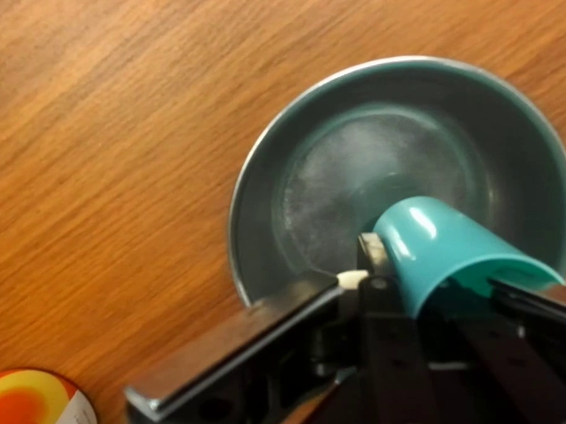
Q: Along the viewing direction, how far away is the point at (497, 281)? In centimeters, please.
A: 12.4 cm
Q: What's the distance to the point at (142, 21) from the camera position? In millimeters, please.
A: 187 mm
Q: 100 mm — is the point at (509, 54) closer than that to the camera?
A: no
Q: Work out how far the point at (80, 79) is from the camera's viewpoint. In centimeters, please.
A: 19.4 cm
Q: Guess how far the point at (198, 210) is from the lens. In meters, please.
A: 0.208 m
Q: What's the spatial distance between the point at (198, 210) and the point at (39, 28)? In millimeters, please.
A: 96 mm
